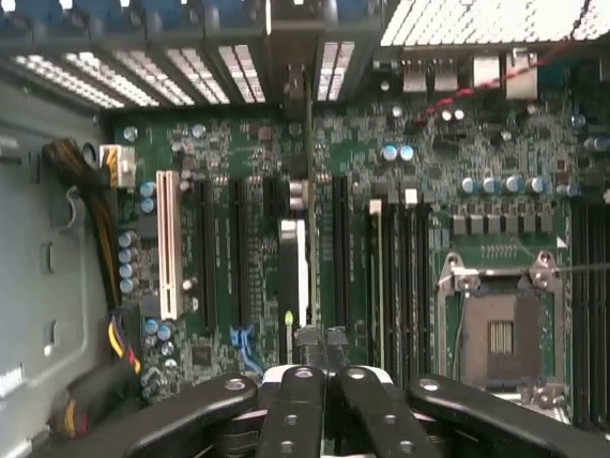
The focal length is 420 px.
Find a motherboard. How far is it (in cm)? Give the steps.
Location: (416, 227)
Opposite edges: (121, 256), (570, 243)
Span in the image = √((570 − 121)² + (256 − 243)²) = 449 px
Actual span ≈ 27.0 cm
Distance = focal length × actual span / span in the image = 420 × 27.0 / 449 = 25.3 cm
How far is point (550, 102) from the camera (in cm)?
25.1
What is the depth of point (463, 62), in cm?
23.6
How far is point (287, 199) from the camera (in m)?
0.254
